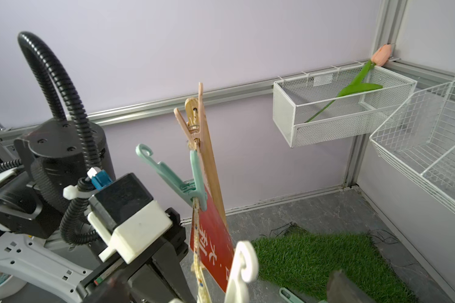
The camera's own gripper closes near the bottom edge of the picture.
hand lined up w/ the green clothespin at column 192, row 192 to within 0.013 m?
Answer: no
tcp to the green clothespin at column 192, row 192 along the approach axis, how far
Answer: For the fingertips to be even with the green clothespin at column 192, row 192, the arm must advance 0.075 m.
